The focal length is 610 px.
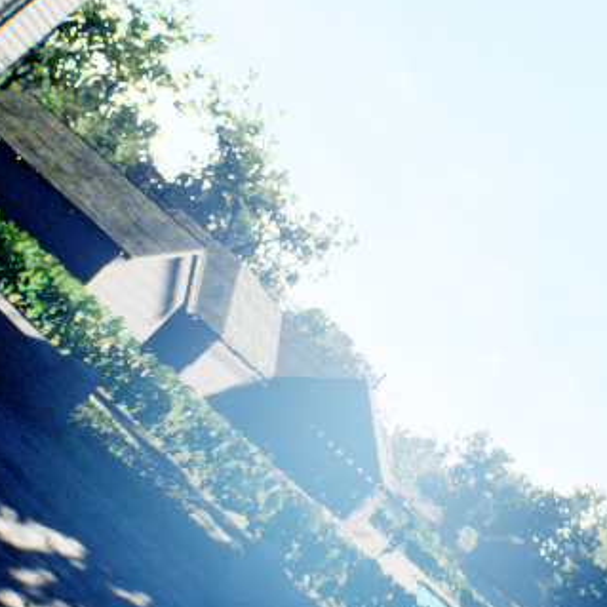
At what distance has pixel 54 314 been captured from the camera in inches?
772

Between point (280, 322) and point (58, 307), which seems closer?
point (58, 307)

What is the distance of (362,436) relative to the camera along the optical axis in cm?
3943

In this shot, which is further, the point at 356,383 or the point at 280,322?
the point at 280,322

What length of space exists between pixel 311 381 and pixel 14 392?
32.7m

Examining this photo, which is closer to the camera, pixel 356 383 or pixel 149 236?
pixel 149 236

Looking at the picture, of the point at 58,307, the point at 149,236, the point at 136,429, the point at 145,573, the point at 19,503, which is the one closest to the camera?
the point at 19,503

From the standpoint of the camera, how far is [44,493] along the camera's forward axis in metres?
7.05

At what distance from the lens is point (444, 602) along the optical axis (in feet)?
145

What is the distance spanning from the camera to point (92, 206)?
83.0 feet

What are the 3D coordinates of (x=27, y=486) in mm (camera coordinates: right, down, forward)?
(-2844, 1993, 6924)

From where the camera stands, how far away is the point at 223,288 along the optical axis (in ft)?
120

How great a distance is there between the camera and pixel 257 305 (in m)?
41.9

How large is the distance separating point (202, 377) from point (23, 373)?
84.4 feet

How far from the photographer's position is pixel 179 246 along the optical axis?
25594 millimetres

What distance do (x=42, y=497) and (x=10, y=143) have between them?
2262cm

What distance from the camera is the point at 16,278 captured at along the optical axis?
20.4 m

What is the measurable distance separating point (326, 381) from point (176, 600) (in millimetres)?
34232

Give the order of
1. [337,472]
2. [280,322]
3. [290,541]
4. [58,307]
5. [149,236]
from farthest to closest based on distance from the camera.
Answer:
1. [280,322]
2. [337,472]
3. [149,236]
4. [58,307]
5. [290,541]

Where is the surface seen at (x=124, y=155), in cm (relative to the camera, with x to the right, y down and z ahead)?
(-1842, -1543, 7358)

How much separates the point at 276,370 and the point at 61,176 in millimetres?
20811

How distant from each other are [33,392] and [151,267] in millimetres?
17095

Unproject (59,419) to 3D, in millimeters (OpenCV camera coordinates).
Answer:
(-3234, 1667, 8989)
